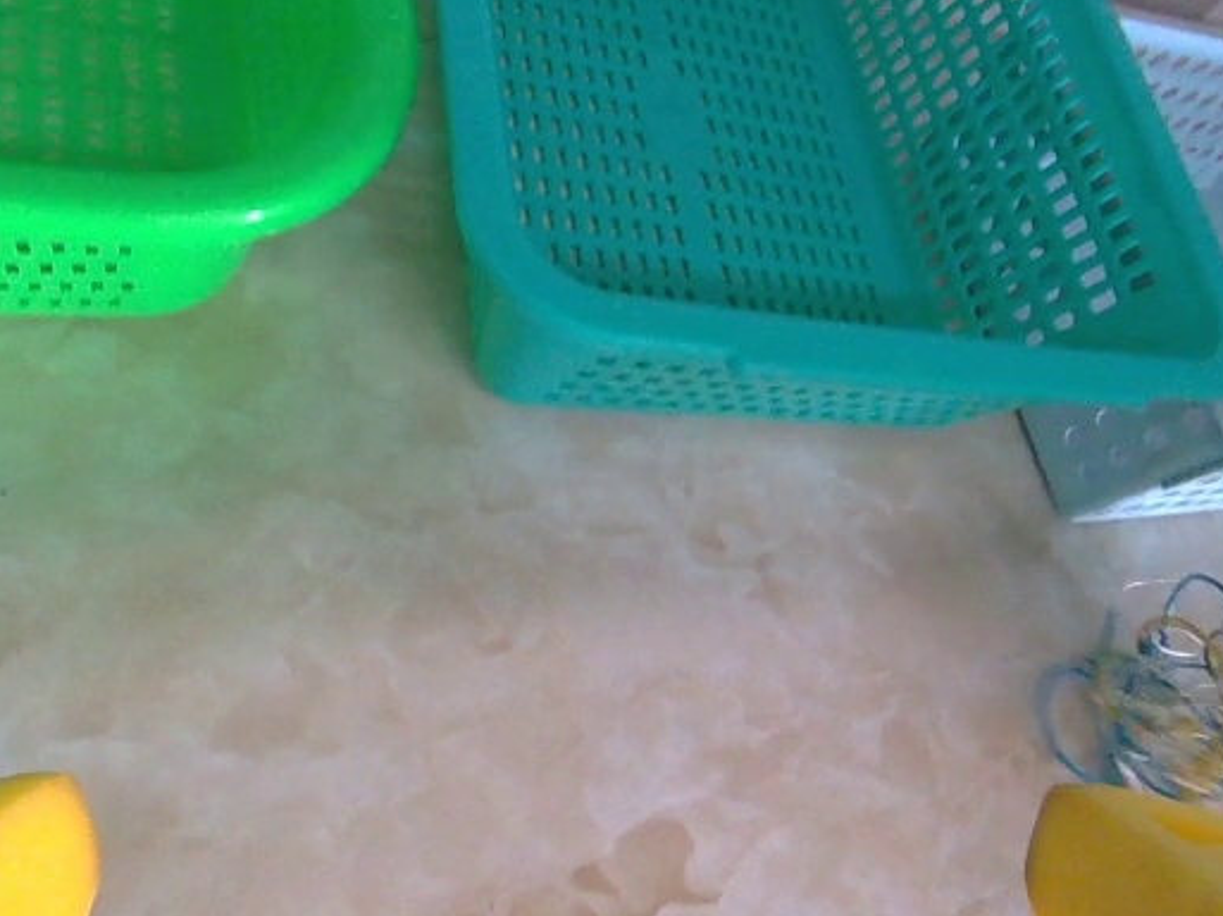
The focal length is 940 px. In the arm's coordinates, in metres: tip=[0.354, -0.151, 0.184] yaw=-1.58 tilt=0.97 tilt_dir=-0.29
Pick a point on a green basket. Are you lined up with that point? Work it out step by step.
Green basket: at (70, 101)
Going straight down, the gripper lands at: (300, 897)
Gap right in the picture ≈ -0.102 m
Gap up in the picture ≈ 0.224 m
Picture right, in the arm's axes = (cos(yaw), sin(yaw)) = (cos(-1.58), sin(-1.58)) = (-0.009, -1.000)
Picture up, in the arm's axes = (-sin(yaw), cos(yaw)) = (1.000, -0.009)
Move = gap right × picture right + gap up × picture up = -0.102 × (-0.009, -1.000) + 0.224 × (1.000, -0.009) = (0.225, 0.100) m
New position = tip + move = (0.354, -0.151) + (0.225, 0.100) = (0.579, -0.051) m
Distance to move = √(0.225² + 0.100²) = 0.246 m
Lined up (within 0.02 m)? 0.246 ≥ 0.02, so no
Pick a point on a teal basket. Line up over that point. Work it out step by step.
Teal basket: at (799, 161)
Going straight down, the gripper lands at: (300, 897)
Gap right in the picture ≈ 0.171 m
Gap up in the picture ≈ 0.297 m
Picture right, in the arm's axes = (cos(yaw), sin(yaw)) = (cos(-1.58), sin(-1.58)) = (-0.009, -1.000)
Picture up, in the arm's axes = (-sin(yaw), cos(yaw)) = (1.000, -0.009)
Move = gap right × picture right + gap up × picture up = 0.171 × (-0.009, -1.000) + 0.297 × (1.000, -0.009) = (0.295, -0.174) m
New position = tip + move = (0.354, -0.151) + (0.295, -0.174) = (0.649, -0.325) m
Distance to move = √(0.295² + (-0.174)²) = 0.342 m
Lined up to begin with (within 0.02 m)? 0.342 ≥ 0.02, so no
